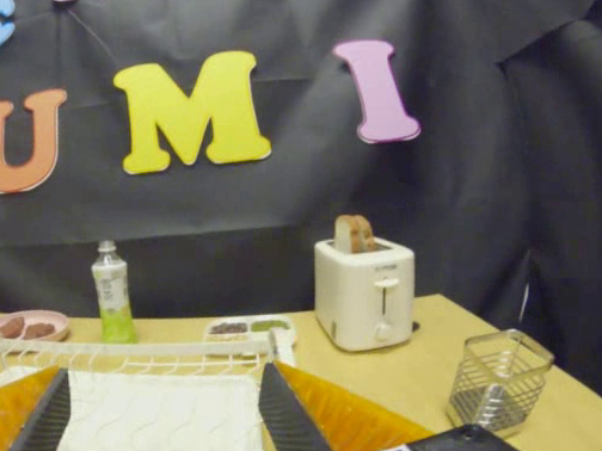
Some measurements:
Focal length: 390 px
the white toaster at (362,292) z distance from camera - 558 millimetres
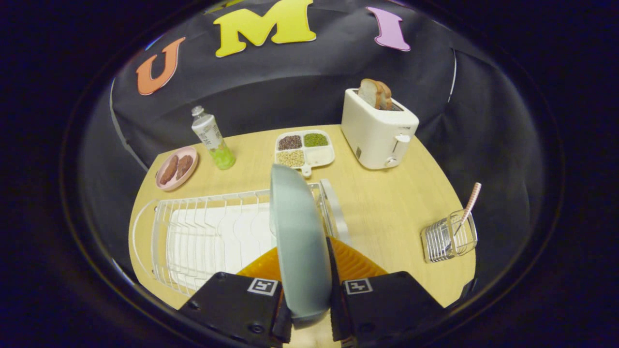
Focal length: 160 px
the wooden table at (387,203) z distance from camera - 340 millimetres
